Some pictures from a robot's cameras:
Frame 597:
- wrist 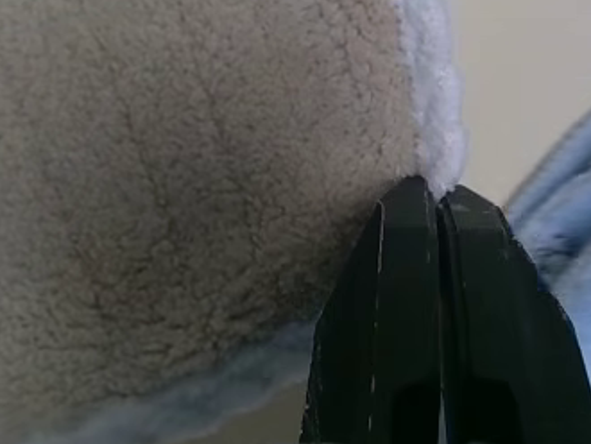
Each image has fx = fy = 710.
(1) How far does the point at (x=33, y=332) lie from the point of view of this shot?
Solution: Approximately 12.4 cm.
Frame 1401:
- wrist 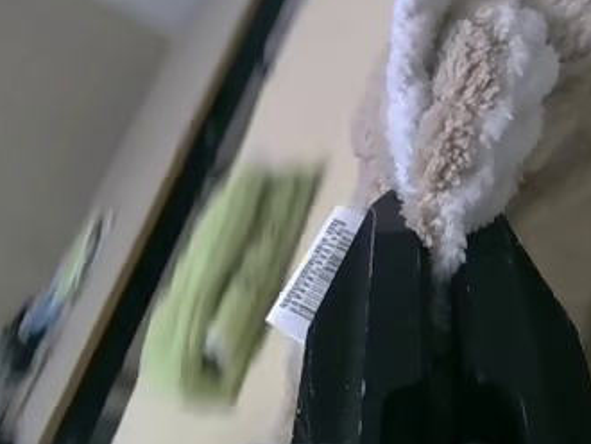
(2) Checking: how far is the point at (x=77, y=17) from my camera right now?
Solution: Around 210.8 cm.
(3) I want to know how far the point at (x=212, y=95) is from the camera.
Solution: Its depth is about 121.9 cm.
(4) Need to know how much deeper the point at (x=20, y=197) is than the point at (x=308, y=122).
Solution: Around 152.6 cm deeper.
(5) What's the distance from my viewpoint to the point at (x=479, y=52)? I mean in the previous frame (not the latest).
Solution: It's roughly 17.8 cm from the lens.
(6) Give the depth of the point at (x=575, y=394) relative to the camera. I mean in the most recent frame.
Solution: 7.9 cm from the camera.
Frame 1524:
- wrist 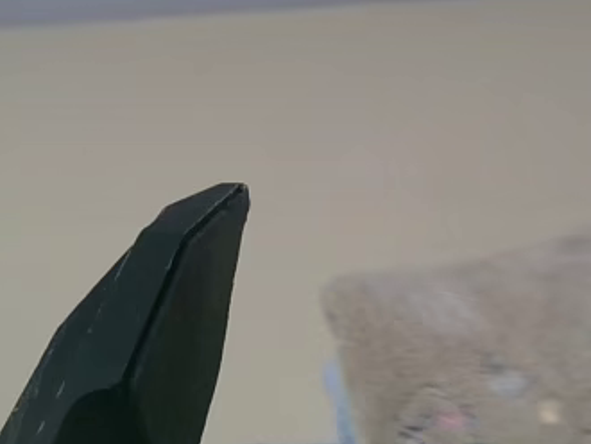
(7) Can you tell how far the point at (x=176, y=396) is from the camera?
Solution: Depth: 9.4 cm.
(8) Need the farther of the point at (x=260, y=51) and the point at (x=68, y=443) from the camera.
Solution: I think the point at (x=260, y=51).
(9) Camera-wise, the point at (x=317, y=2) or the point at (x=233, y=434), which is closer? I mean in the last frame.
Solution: The point at (x=233, y=434), by the look of it.
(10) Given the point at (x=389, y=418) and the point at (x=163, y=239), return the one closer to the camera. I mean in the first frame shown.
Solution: I'd say the point at (x=389, y=418).
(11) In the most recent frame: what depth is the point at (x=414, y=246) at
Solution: The point at (x=414, y=246) sits about 41.9 cm away.
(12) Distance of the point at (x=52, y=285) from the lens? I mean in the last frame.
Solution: Maybe 42.3 cm.
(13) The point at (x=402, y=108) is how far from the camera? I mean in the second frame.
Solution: Maybe 11.6 cm.
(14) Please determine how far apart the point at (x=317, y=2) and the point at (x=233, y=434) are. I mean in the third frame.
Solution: It's about 75.2 cm.
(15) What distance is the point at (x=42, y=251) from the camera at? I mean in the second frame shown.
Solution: 211.2 cm.
